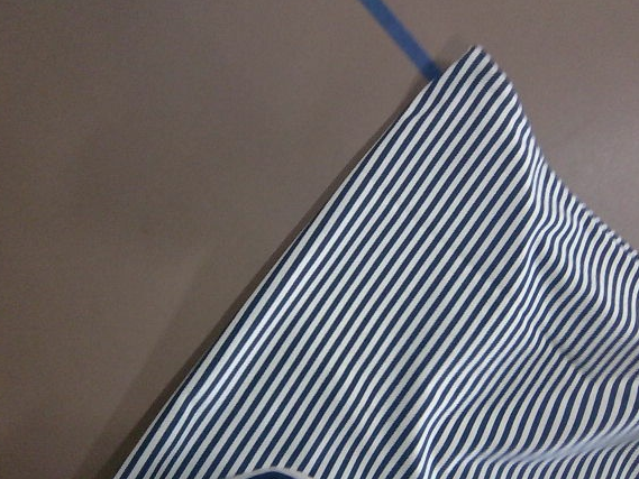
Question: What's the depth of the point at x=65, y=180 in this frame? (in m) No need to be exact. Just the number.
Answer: 0.24

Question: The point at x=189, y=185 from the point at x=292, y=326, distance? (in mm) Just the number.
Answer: 87

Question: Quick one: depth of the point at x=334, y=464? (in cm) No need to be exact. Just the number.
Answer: 27

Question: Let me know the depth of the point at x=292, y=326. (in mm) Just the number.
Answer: 264

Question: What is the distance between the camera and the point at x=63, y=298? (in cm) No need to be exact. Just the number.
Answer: 24

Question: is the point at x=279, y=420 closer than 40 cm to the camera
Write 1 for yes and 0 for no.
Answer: 1

